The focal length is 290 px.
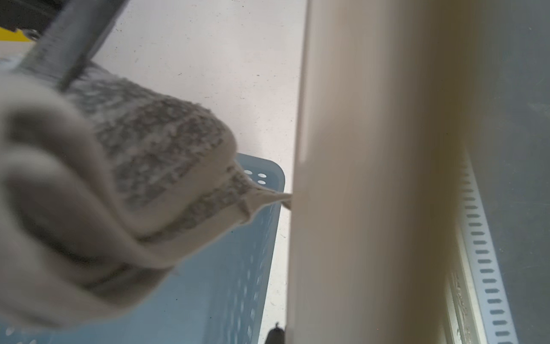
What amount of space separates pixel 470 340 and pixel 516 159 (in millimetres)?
237

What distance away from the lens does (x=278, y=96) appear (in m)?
0.40

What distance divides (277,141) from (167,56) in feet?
0.65

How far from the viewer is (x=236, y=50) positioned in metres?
0.42

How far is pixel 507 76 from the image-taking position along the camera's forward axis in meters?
0.45

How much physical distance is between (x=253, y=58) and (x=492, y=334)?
440 millimetres

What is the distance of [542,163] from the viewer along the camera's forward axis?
402mm

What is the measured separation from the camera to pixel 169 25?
1.391 feet

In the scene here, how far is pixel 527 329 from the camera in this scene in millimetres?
338

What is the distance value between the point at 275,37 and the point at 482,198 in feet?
1.17

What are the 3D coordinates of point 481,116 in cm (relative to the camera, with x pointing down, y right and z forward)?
(-7.6, 30.0, 42.1)

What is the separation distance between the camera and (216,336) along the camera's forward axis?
0.995ft

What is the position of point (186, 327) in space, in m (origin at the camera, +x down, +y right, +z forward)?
(0.154, -0.093, 0.303)

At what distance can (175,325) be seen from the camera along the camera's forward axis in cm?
30.3

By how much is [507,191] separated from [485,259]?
0.10 meters

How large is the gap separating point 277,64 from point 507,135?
34.0 cm

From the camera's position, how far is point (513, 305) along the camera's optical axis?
344 millimetres

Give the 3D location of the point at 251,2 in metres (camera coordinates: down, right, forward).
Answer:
(-0.253, -0.036, 0.454)
